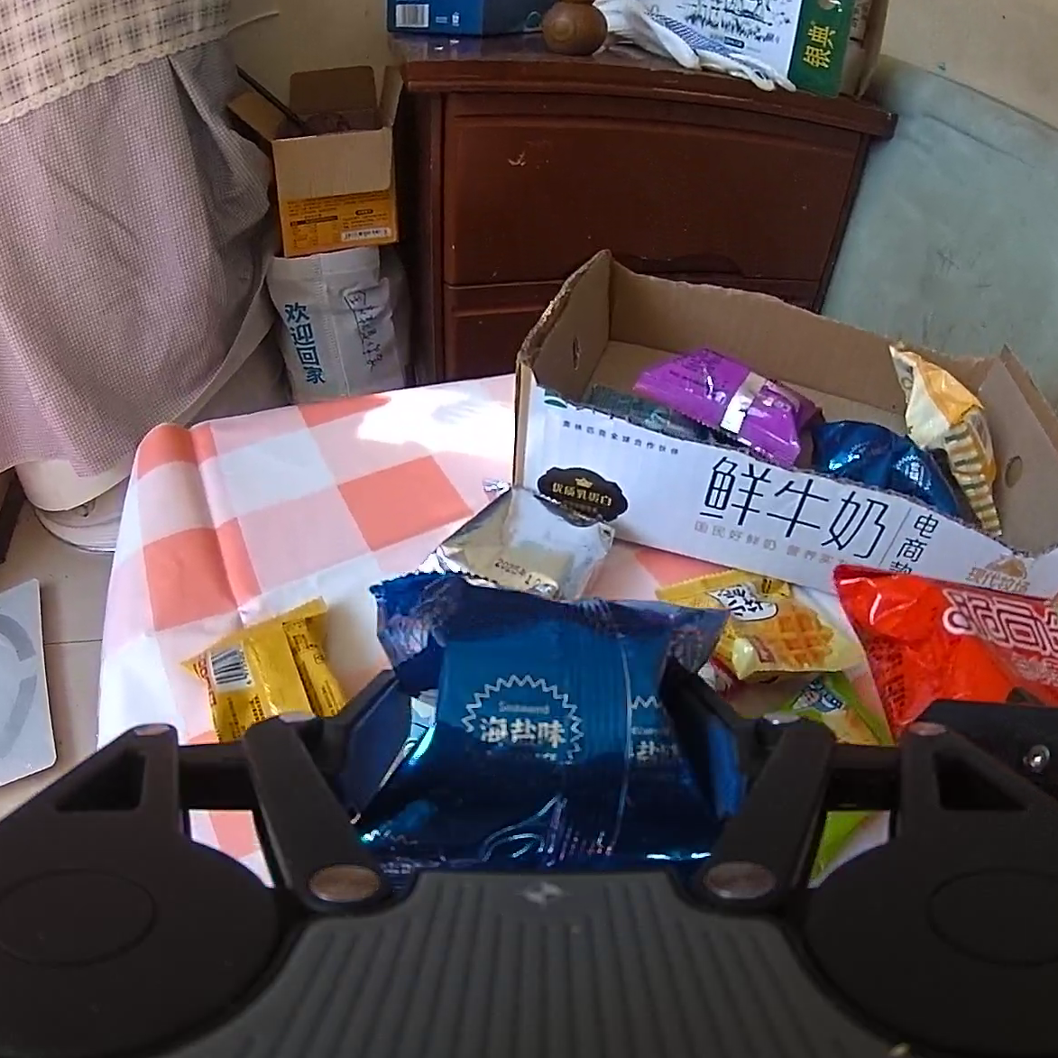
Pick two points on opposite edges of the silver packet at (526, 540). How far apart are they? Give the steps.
True span ≈ 6.4 cm
Endpoints: (461, 526), (605, 557)
Apparent span = √((605 - 461)² + (557 - 526)²) = 147 px
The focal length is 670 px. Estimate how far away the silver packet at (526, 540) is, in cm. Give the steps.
Depth = focal length × true span / apparent span = 670 × 6.4 / 147 = 29.2 cm
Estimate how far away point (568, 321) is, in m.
0.343
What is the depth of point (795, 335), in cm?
41.3
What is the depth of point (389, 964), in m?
0.048
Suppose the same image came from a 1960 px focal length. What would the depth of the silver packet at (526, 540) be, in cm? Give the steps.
Depth = focal length × true span / apparent span = 1960 × 6.4 / 147 = 85.3 cm
